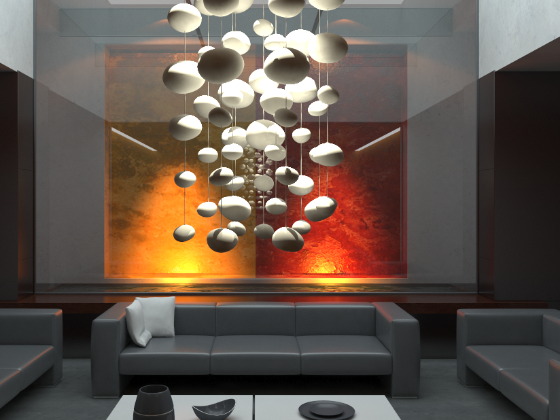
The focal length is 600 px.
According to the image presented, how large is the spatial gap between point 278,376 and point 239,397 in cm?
111

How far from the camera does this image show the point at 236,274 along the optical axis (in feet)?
22.2

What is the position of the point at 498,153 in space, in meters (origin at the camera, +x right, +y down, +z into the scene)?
(2.27, -0.59, 6.38)

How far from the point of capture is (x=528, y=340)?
5.40 meters

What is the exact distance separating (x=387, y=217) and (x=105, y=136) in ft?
10.8

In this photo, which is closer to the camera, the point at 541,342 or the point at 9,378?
the point at 9,378

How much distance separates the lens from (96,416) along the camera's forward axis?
15.0 feet

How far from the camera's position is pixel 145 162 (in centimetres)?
671

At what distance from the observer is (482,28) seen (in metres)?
6.71

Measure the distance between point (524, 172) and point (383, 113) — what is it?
1.60 metres

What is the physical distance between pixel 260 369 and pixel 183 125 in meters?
3.33

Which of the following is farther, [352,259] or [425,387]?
[352,259]

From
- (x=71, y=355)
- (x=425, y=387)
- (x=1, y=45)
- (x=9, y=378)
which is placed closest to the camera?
(x=9, y=378)

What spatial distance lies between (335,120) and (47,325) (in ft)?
12.1

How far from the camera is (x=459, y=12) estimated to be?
22.4 feet

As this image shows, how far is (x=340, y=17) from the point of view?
22.2 feet

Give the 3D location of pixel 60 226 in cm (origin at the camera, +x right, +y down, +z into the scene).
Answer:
(-247, 19, 668)

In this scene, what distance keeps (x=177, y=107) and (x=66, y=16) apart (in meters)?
1.61

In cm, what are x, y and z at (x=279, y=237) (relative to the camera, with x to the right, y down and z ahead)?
(0, 9, 198)

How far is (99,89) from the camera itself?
6.67 metres

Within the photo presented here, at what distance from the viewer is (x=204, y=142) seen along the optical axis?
22.1 feet

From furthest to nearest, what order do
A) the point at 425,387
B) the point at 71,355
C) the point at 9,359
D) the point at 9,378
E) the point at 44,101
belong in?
1. the point at 44,101
2. the point at 71,355
3. the point at 425,387
4. the point at 9,359
5. the point at 9,378

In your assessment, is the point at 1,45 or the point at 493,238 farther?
the point at 493,238
